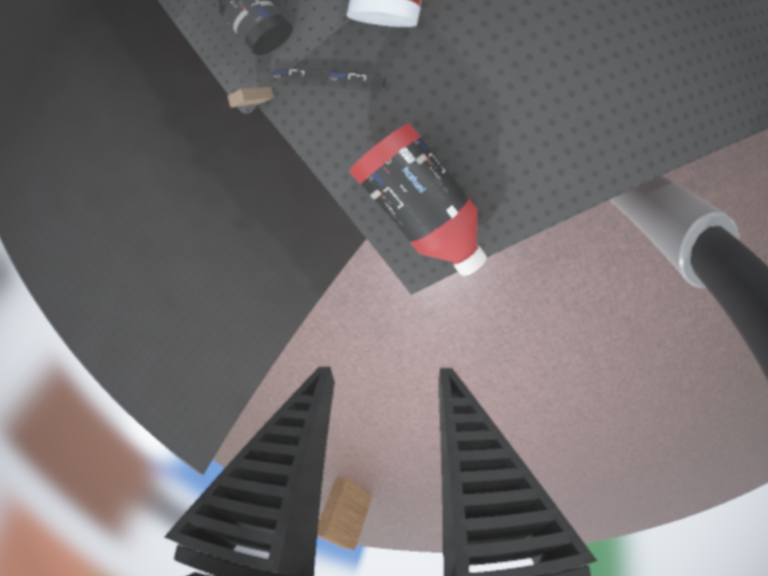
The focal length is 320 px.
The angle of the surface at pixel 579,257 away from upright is 90 deg.
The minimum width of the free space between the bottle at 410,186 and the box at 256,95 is 13 cm.
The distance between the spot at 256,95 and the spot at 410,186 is 18 cm.
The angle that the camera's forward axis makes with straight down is 36 deg.
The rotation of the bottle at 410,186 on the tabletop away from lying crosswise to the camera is 48 deg.
